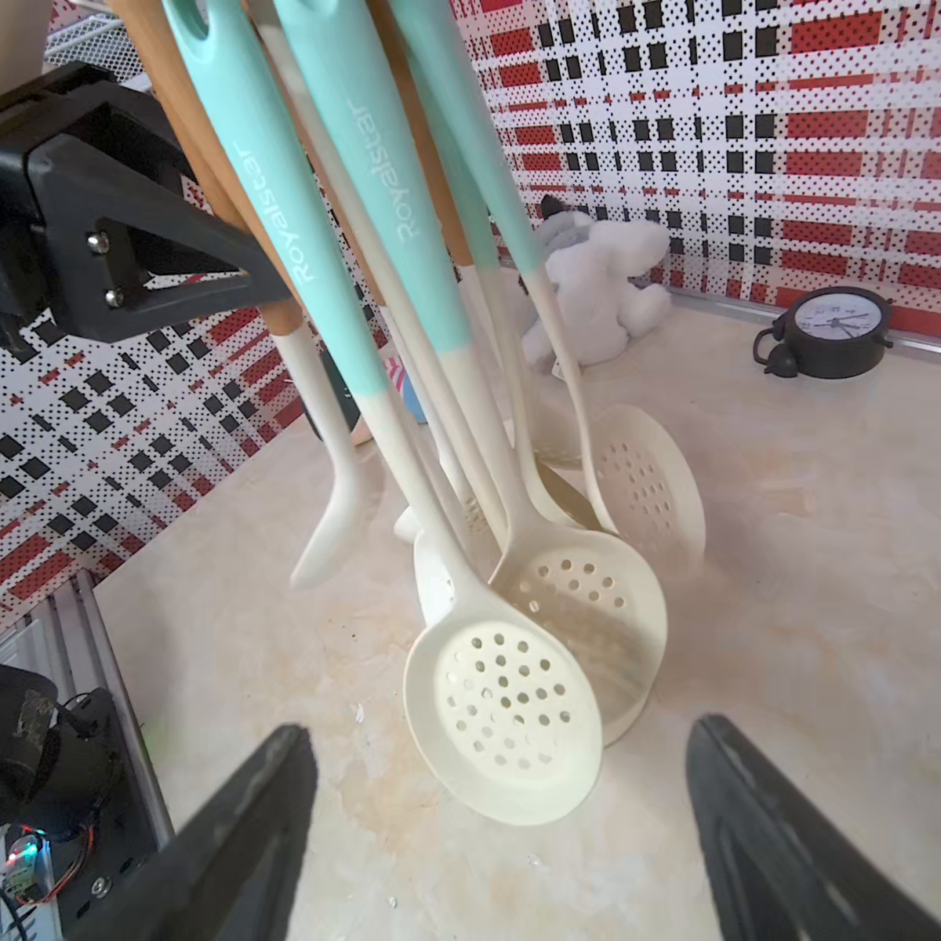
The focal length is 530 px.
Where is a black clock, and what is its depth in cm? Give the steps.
Pixel: (827, 331)
Opposite edges: (822, 288), (822, 377)
Span in the image = 377 - 288 = 89 px
Real span: about 9.1 cm
Distance = focal length * real span / span in the image = 530 * 9.1 / 89 = 54.2 cm
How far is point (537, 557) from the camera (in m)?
0.27
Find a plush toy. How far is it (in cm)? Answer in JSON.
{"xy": [602, 252], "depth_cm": 56.5}
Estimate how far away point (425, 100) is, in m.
0.16
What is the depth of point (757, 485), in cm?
46.2
